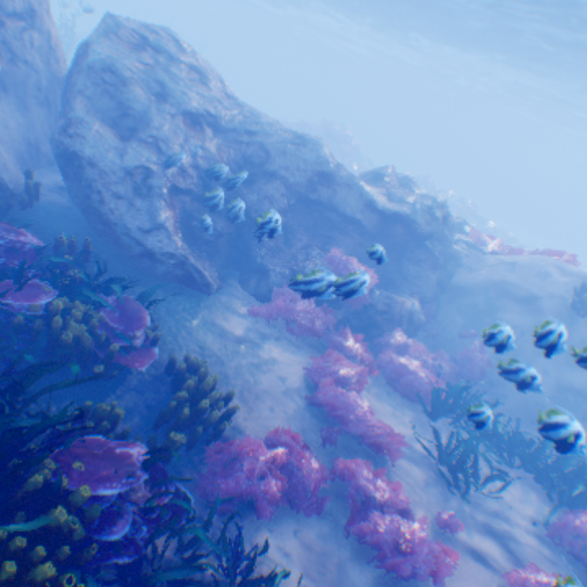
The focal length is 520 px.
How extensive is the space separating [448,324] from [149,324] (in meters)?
9.55

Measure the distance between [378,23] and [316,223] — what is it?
33.1m

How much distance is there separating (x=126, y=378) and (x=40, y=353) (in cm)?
128

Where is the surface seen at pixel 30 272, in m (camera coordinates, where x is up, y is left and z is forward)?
(0.37, 4.31, 8.28)

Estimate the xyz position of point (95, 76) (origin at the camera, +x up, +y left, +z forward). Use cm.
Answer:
(493, 448, 1116)

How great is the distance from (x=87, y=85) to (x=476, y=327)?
11.9 metres

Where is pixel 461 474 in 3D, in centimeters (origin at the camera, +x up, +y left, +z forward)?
(-300, -279, 929)

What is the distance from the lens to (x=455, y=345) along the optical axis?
15.0m

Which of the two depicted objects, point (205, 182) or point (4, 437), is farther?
point (205, 182)

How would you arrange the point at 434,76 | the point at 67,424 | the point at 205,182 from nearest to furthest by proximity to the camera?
the point at 67,424 < the point at 205,182 < the point at 434,76

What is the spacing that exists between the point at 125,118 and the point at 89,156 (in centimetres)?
168

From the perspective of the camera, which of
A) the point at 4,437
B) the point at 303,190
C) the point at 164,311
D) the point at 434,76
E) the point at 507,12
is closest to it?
the point at 4,437

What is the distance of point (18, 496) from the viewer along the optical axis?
500 centimetres

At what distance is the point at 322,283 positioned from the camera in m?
8.66

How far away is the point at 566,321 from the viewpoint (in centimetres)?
1501

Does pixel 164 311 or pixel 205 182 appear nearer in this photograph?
pixel 164 311

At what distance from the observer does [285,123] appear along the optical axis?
34.4 metres

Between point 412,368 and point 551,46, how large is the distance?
26.3 metres

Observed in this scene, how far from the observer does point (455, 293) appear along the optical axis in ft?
52.7

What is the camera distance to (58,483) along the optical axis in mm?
5070

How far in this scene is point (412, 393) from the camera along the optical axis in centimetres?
1162

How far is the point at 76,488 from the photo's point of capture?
528cm

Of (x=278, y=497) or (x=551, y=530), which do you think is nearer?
(x=278, y=497)
